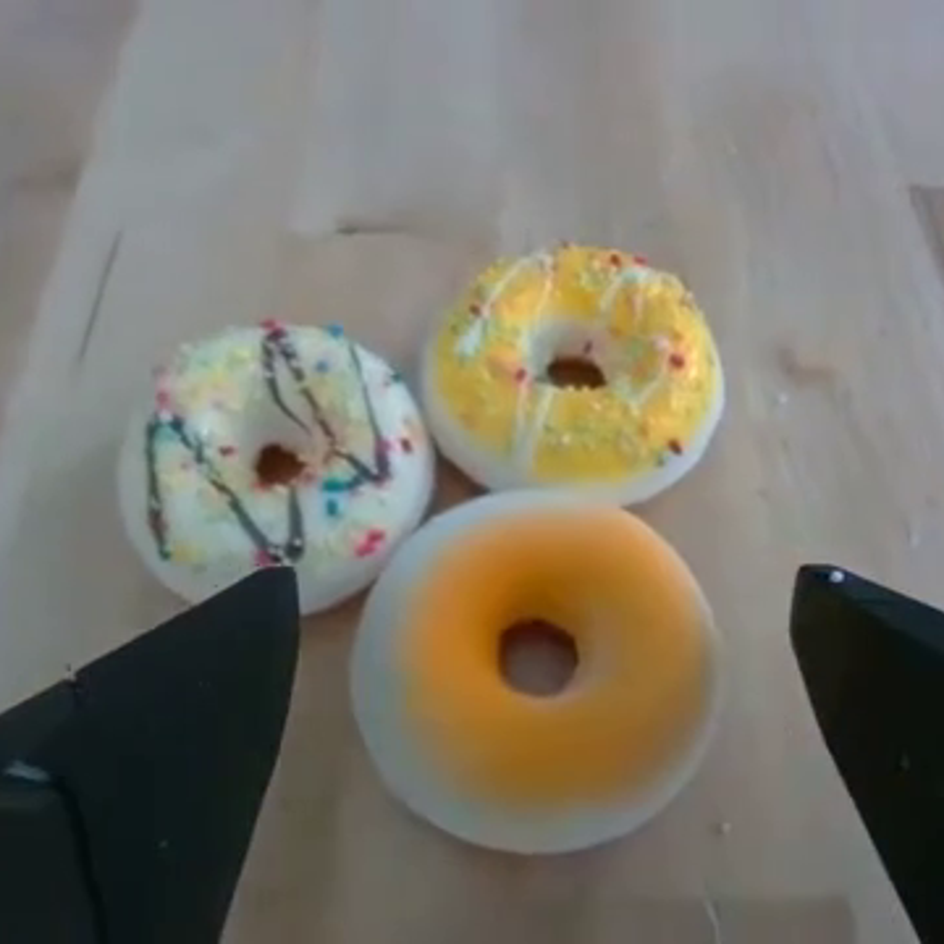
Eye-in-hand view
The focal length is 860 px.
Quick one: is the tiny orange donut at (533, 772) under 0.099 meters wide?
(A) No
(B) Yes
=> (B)
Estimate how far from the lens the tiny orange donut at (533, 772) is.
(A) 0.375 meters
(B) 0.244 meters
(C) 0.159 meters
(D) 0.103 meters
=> (D)
